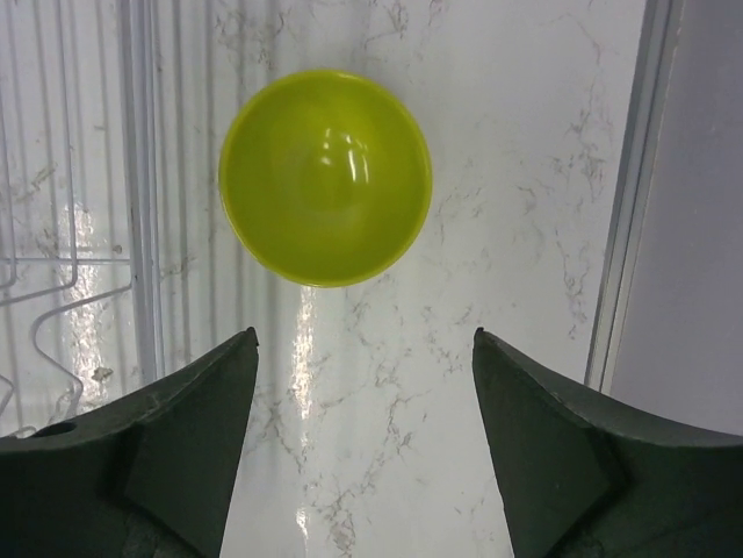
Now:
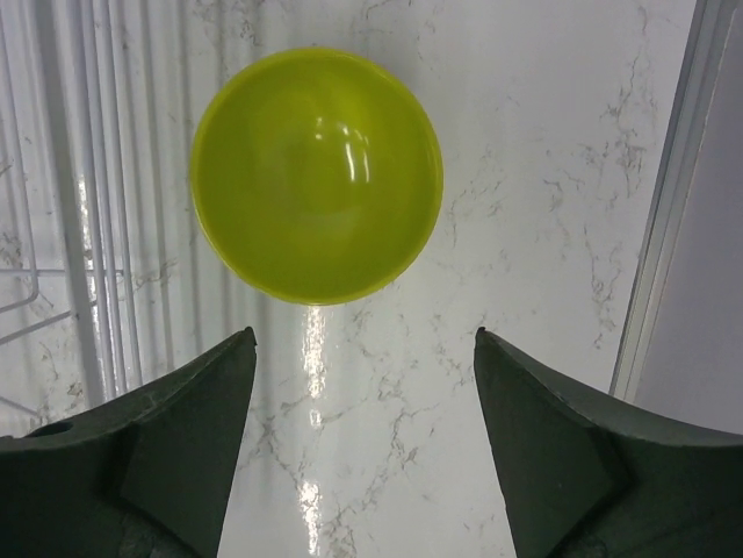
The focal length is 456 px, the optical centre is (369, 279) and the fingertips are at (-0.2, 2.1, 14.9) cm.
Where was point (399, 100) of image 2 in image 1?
[395, 112]
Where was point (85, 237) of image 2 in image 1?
[115, 233]
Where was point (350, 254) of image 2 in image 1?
[351, 245]
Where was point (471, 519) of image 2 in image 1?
[462, 502]
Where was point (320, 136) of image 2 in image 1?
[328, 145]
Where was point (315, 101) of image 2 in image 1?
[322, 115]
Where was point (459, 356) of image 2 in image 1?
[448, 345]
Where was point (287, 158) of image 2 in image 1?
[298, 163]
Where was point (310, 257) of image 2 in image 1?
[317, 248]
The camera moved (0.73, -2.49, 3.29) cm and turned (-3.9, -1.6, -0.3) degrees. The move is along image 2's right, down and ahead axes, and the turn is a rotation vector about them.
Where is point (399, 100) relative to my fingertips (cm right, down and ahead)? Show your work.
Match in image 1: (395, 112)
Lens distortion: small
Without the rotation = (395, 112) rotated by (3.9, 1.6, 0.3) degrees = (410, 76)
Disparity in y = 76 - 100 = -24 px
Pixels from centre = 76 - 279 = -203 px
Depth = (focal length × move down - pixels from centre × move ahead) / disparity = (456 × (-2.49) - (-203) × 3.29) / (-24) = (-1135.44 - (-667.87)) / (-24) = -467.57 / (-24) = 19.5 cm
Right of the camera = (x - centre x) × depth / focal length = (399 - 369) × 19.5 / 456 = 1.3 cm
Down from the camera = (y - centre y) × depth / focal length = (100 - 279) × 19.5 / 456 = -7.7 cm
From the fingertips = (right, down, depth) - fingertips = (1.3, -7.7, 19.5) - (-0.2, 2.1, 14.9) = (1.5, -9.8, 4.6) cm
Between the fingers? no
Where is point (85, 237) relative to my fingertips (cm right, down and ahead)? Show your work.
Match in image 1: (115, 233)
Lens distortion: small
Without the rotation = (115, 233) rotated by (3.9, 1.6, 0.3) degrees = (130, 201)
Disparity in x = 130 - 85 = 45 px
Pixels from centre = 130 - 369 = -239 px
Depth = (focal length × move right - pixels from centre × move ahead) / disparity = (456 × 0.73 - (-239) × 3.29) / 45 = (332.88 - (-786.31)) / 45 = 1119.19 / 45 = 24.9 cm
Right of the camera ≈ -15.7 cm
Down from the camera ≈ -2.3 cm
From the fingertips = (right, down, depth) - fingertips = (-15.7, -2.3, 24.9) - (-0.2, 2.1, 14.9) = (-15.5, -4.4, 10.0) cm
Between the fingers? no
